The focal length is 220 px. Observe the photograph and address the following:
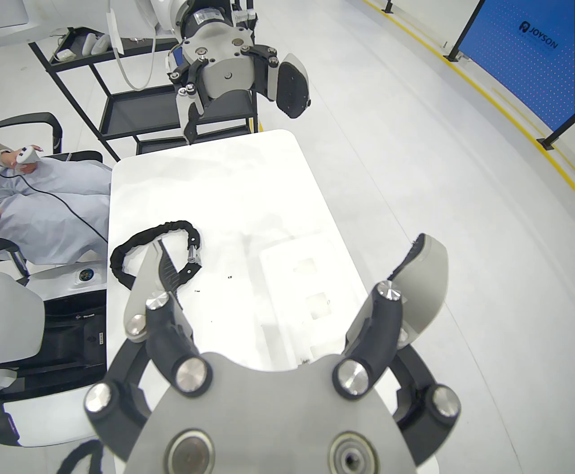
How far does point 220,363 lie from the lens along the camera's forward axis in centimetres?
6.2

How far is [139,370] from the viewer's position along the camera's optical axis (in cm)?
7.8

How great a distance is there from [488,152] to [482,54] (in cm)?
144.8

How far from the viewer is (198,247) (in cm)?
53.9

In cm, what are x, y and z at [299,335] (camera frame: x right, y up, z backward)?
(3.9, -22.1, -44.4)

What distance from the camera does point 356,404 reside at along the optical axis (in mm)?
54

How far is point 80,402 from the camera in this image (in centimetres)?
57.7

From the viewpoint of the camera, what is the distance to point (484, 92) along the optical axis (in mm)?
2031

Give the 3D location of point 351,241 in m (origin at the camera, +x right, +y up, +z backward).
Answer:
(0.402, -0.069, -1.223)

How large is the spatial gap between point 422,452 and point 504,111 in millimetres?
3109

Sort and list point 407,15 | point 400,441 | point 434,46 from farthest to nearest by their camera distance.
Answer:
1. point 407,15
2. point 434,46
3. point 400,441

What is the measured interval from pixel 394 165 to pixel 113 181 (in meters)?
1.594

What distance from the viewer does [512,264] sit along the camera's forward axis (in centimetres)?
120.3

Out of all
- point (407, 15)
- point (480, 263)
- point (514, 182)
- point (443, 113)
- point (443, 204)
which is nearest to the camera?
point (480, 263)

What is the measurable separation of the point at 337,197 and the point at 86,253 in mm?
1246

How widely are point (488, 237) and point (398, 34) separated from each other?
2819 millimetres

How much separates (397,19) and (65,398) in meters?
4.614

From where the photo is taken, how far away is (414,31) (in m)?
2.587

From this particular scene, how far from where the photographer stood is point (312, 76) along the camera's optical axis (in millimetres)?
1935

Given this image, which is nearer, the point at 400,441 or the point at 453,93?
the point at 400,441

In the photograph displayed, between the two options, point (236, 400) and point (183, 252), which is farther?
point (183, 252)

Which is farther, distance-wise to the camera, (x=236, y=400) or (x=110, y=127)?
(x=110, y=127)

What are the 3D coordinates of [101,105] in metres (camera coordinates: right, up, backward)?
(-1.524, 1.054, -1.736)
